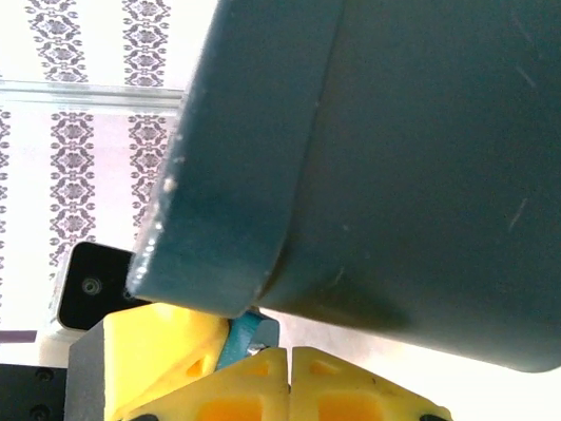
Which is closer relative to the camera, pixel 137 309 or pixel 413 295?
pixel 413 295

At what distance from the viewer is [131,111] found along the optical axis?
31.86 inches

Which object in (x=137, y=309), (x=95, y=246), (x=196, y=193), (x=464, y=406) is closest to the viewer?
(x=196, y=193)

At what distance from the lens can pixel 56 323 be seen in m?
0.17

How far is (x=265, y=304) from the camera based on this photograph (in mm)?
67

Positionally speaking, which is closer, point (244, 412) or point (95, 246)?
point (244, 412)

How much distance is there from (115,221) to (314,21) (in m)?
0.73

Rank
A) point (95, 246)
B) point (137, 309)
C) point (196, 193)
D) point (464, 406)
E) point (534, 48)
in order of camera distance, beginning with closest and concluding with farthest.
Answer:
1. point (196, 193)
2. point (534, 48)
3. point (137, 309)
4. point (464, 406)
5. point (95, 246)

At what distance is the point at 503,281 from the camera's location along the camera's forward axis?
0.224 feet

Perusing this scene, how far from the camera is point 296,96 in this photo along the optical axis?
59 mm

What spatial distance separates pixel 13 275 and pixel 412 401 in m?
0.74

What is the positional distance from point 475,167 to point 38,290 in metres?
0.73

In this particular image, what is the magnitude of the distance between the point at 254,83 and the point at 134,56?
0.76 metres

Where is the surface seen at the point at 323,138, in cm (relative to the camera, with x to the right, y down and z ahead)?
(0.6, -1.1, 6.1)

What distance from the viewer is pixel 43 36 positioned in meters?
0.65

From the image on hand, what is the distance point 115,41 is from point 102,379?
695mm

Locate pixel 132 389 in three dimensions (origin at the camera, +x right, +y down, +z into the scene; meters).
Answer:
(-0.038, 0.046, 0.107)

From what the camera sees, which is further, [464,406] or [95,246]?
[95,246]

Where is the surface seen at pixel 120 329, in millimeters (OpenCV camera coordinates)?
(-46, 35, 120)

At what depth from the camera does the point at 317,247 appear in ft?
0.20

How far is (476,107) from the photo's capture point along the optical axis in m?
0.07

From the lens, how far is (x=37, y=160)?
72.7cm

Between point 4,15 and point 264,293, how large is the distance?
0.74 metres
